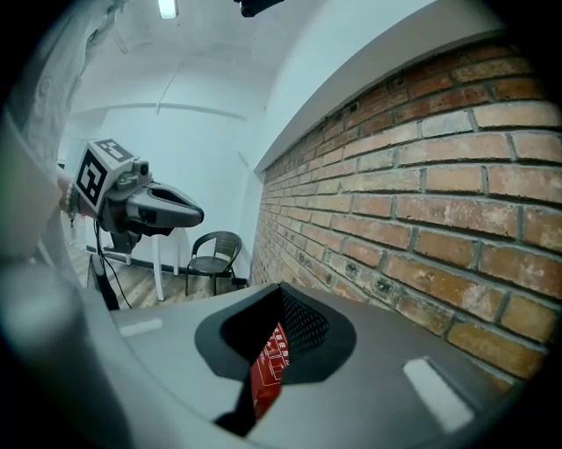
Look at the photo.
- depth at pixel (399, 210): 22 cm
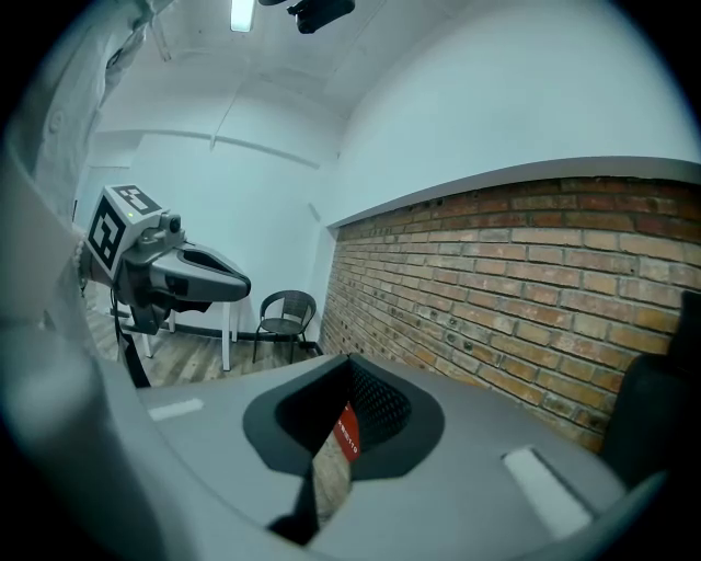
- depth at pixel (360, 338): 112 cm
